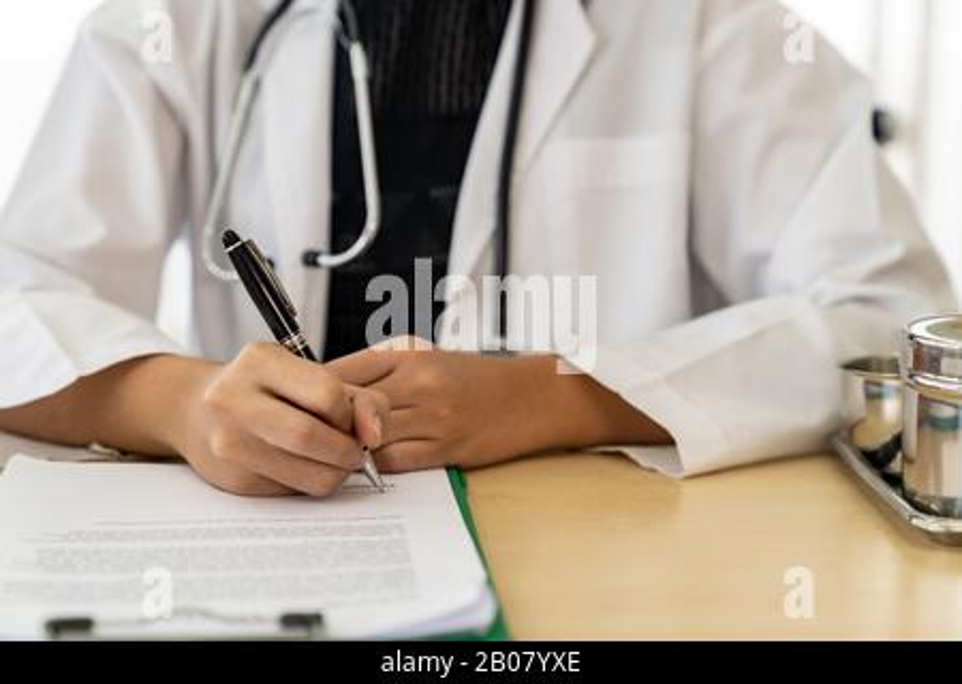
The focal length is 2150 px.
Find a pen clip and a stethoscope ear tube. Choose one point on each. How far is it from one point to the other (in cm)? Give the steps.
Pen clip: at (272, 278), depth ≈ 102.2 cm
Stethoscope ear tube: at (366, 169), depth ≈ 126.2 cm
Offset in the image plane ≈ 7.8 cm
Depth offset = 126.2 - 102.2 = 24.0 cm
Total distance = √(offset in the image plane² + depth offset²) = √(7.8² + 24.0²) = 25.2 cm
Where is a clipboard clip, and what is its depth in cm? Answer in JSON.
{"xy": [191, 627], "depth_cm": 81.6}
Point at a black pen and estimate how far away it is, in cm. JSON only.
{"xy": [278, 313], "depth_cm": 102.6}
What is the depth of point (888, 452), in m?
1.029
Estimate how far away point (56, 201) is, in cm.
122.6
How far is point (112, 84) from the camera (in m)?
1.260
